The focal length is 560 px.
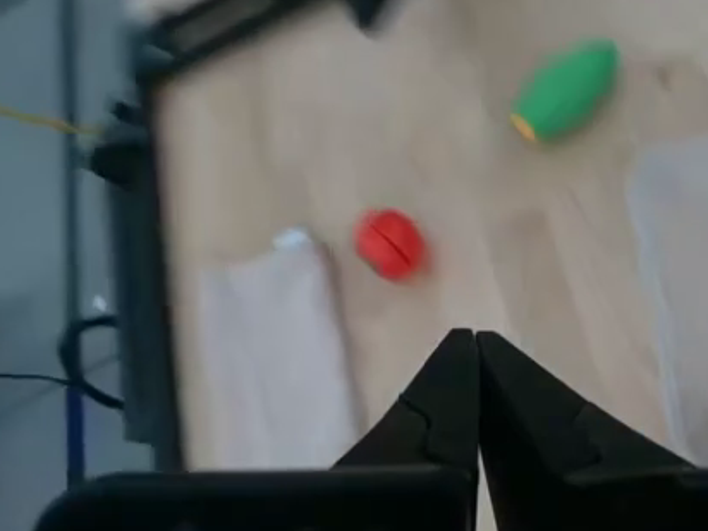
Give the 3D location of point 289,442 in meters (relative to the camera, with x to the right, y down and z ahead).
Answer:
(-0.047, 0.134, 0.432)

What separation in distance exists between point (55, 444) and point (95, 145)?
4.806 ft

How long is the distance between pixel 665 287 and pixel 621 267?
0.102ft

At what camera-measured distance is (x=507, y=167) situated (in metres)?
0.409

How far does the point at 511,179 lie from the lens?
1.331 feet

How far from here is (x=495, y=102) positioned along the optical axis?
1.396 feet

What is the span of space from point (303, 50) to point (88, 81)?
1828 millimetres

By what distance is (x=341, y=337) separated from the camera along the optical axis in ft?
1.435

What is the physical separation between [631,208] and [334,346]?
23.9 cm

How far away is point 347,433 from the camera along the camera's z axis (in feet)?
1.352

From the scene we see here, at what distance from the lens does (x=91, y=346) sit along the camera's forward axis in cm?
178.9

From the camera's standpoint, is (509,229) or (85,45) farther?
(85,45)

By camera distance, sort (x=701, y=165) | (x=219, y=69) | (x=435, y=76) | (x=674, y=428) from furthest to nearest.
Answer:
1. (x=219, y=69)
2. (x=435, y=76)
3. (x=701, y=165)
4. (x=674, y=428)

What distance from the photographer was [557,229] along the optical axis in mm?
382

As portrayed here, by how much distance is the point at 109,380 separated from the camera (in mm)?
1725

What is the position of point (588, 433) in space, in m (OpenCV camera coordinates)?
(0.028, 0.020, 0.063)

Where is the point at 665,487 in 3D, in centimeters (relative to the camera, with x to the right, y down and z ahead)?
(2.2, 1.6, 3.6)

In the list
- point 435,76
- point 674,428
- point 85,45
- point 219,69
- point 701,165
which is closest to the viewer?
point 674,428

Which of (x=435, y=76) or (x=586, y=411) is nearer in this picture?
(x=586, y=411)

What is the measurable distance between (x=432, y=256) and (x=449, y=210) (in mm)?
38

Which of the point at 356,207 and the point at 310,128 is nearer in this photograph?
the point at 356,207

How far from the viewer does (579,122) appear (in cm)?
38.8

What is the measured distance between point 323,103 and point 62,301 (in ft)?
5.391
